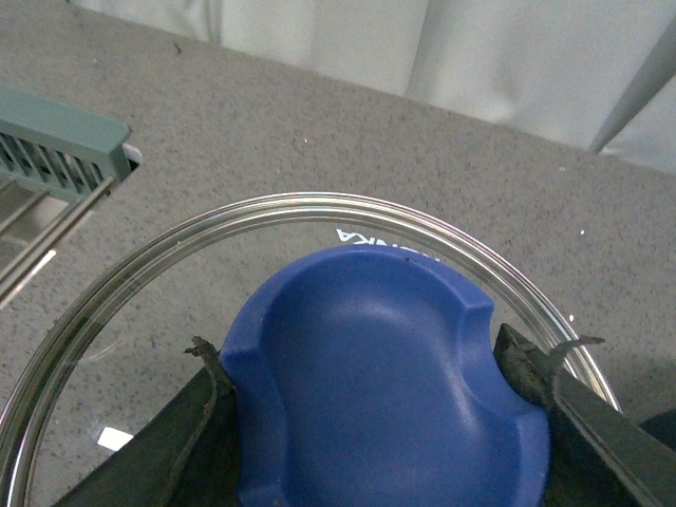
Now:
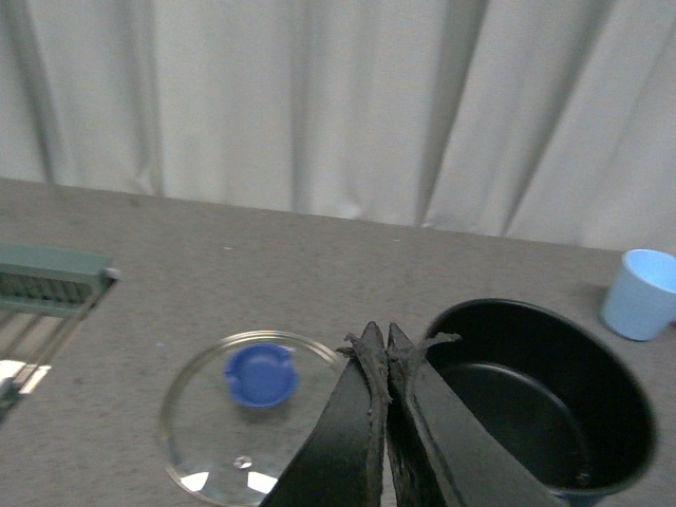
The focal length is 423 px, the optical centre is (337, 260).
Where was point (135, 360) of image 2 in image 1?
[144, 313]
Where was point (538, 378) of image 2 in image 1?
out of view
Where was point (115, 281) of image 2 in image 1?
[137, 166]
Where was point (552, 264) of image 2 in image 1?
out of view
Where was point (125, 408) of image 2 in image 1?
[115, 403]
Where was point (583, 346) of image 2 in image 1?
out of view
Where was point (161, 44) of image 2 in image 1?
out of view
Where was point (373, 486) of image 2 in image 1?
on the gripper
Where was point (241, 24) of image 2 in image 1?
out of view
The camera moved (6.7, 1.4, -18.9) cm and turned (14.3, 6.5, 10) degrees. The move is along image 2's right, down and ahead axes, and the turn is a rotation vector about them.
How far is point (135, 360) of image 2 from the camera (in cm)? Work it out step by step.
Match in image 1: (144, 313)
Lens distortion: small
Without the rotation = (144, 313) rotated by (-14.3, -6.5, -10) degrees = (88, 476)
Shift in y = 476 - 360 = 116 px
Pixels from centre = 476 - 260 = 216 px
Depth = (focal length · move down - pixels from centre · move ahead) / shift = (423 · 1.4 - 216 · (-18.9)) / 116 = (592.2 - (-4082.4)) / 116 = 4674.6 / 116 = 40.3 cm
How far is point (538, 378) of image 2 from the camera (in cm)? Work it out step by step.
Match in image 1: out of view, so can't triangulate
Estimated depth ≈ 39.7 cm
